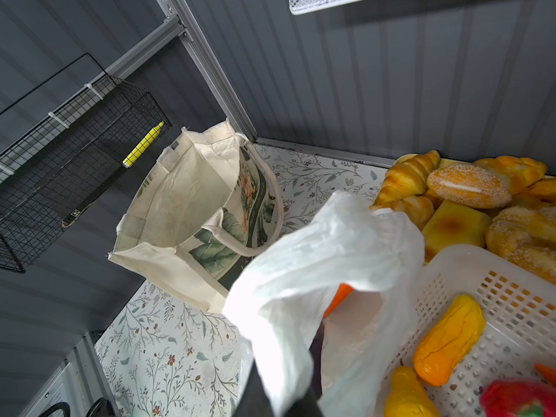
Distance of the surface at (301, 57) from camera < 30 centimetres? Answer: No.
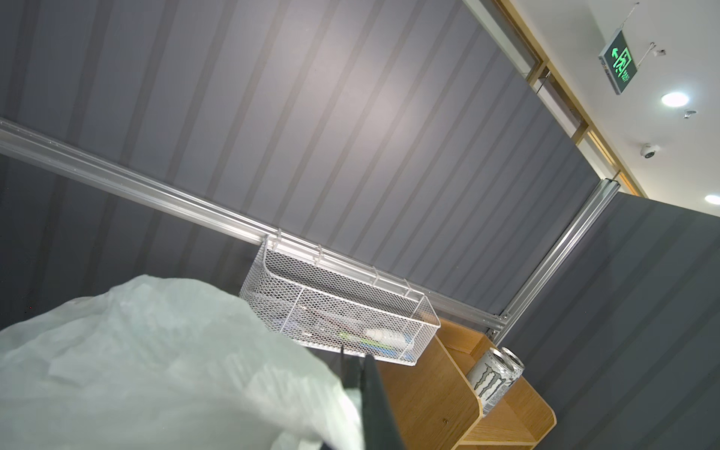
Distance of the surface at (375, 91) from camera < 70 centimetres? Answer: Yes.
